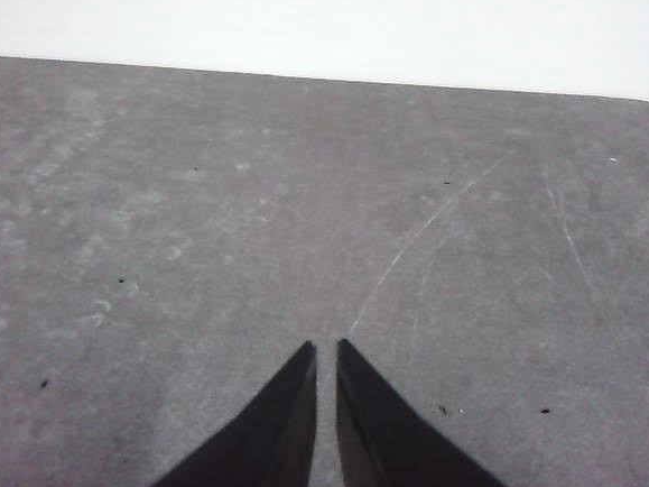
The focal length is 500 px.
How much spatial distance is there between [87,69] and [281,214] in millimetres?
417

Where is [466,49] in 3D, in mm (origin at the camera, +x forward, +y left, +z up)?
(672, -189, 258)

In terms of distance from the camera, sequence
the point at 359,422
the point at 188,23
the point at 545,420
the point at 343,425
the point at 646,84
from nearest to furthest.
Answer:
the point at 359,422, the point at 343,425, the point at 545,420, the point at 188,23, the point at 646,84

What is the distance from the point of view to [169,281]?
1.045 feet

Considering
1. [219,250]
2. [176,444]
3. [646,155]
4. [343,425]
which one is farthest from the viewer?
[646,155]

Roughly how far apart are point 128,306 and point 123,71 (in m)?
0.457

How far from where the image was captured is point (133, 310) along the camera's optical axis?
0.968 feet

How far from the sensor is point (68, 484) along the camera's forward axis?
0.209 m

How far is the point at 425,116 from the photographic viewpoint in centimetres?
60.4

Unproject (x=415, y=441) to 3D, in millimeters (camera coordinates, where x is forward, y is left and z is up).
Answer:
(78, -14, -30)

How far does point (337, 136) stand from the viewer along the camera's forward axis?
533mm

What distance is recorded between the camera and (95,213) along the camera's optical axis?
1.229 feet

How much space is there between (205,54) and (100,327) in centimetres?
48.8

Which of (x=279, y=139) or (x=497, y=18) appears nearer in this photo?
(x=279, y=139)

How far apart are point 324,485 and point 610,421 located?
5.93 inches

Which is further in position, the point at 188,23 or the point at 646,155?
the point at 188,23

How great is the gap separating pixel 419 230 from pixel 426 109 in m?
0.284

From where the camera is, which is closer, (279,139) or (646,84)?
(279,139)

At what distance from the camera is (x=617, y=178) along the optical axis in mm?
500

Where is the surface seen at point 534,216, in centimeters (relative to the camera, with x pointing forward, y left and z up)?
(42.5, -17.6, 2.3)

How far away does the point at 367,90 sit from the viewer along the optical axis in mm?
668

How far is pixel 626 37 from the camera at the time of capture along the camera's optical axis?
66.5 cm

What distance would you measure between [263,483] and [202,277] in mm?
265
